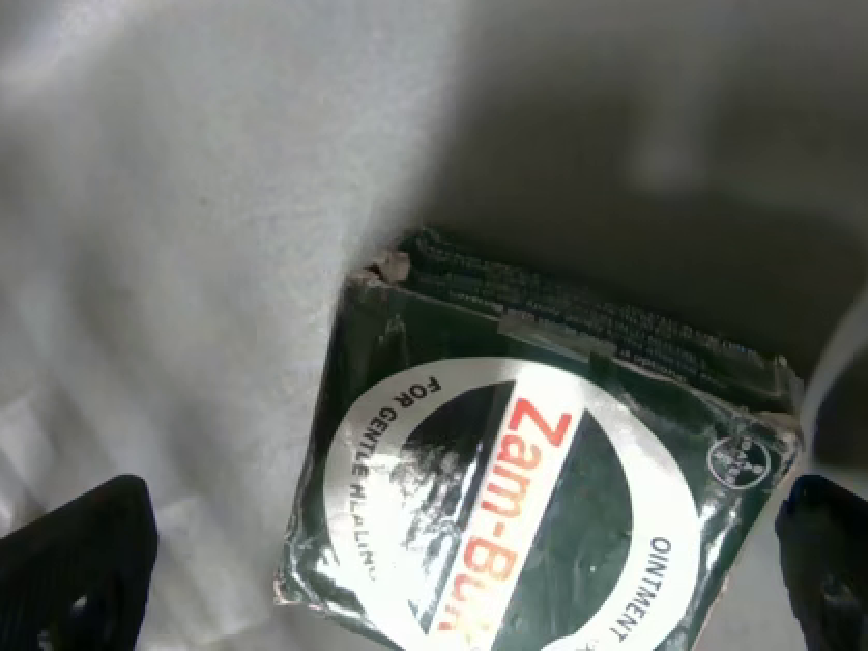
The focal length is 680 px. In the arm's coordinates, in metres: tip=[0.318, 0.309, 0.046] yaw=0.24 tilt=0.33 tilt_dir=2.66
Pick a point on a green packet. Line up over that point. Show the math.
Green packet: pixel (541, 475)
Where the gripper would land: (454, 517)
Offset right in the picture ~ 0.011 m
Offset up in the picture ~ 0.009 m
Picture right, in the arm's axes = (cos(yaw), sin(yaw)) = (cos(0.24), sin(0.24)) = (0.971, 0.238)
Picture up, in the arm's axes = (-sin(yaw), cos(yaw)) = (-0.238, 0.971)
Move = offset right * picture right + offset up * picture up = 0.011 * (0.971, 0.238) + 0.009 * (-0.238, 0.971) = (0.009, 0.011) m
Goal = tip + move = (0.318, 0.309) + (0.009, 0.011) = (0.327, 0.320) m
Distance to move = sqrt(0.009**2 + 0.011**2) = 0.014 m
Already lined up (within 0.02 m)? 0.014 < 0.02, so yes
